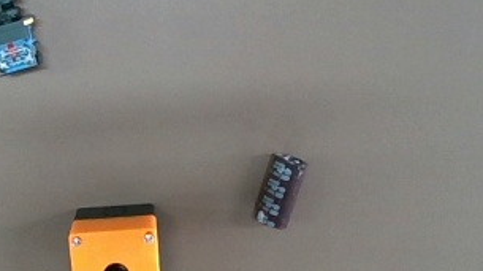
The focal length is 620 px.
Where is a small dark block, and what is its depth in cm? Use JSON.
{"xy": [279, 187], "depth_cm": 53.0}
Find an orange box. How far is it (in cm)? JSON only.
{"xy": [117, 265], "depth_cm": 51.5}
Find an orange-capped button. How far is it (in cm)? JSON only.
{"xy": [7, 29], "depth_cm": 48.7}
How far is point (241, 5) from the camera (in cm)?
51.4
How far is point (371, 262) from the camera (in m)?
0.58
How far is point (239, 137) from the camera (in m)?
0.54
